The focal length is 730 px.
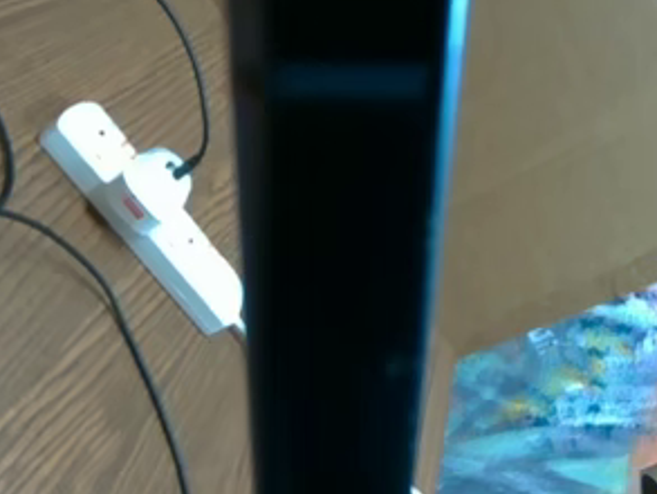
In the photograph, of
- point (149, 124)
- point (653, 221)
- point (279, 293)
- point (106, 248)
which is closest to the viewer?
point (279, 293)

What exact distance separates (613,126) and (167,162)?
54.6 cm

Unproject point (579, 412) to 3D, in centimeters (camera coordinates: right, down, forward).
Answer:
(37.7, 24.7, 106.9)

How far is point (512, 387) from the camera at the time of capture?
1070 millimetres

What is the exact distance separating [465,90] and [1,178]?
1.810 feet

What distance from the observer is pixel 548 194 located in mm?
906

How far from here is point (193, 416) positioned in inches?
21.67

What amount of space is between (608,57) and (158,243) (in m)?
0.55

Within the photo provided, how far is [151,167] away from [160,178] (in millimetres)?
10

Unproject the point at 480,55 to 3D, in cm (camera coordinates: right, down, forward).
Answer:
(17.6, -21.9, 85.2)

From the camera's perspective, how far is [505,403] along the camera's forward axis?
1085 mm

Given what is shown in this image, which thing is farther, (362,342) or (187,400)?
(187,400)

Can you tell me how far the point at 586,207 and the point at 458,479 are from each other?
515mm

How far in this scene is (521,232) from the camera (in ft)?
3.07

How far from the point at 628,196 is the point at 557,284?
0.15 meters

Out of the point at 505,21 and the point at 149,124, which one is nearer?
the point at 149,124

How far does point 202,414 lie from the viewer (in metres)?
0.56

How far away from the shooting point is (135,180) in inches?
21.02

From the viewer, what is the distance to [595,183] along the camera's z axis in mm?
888

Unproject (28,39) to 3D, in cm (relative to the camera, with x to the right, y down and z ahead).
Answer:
(-23.5, -16.2, 58.6)

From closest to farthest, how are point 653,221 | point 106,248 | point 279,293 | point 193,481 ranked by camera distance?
point 279,293, point 193,481, point 106,248, point 653,221

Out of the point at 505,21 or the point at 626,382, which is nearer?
the point at 505,21

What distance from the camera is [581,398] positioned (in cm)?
105.8
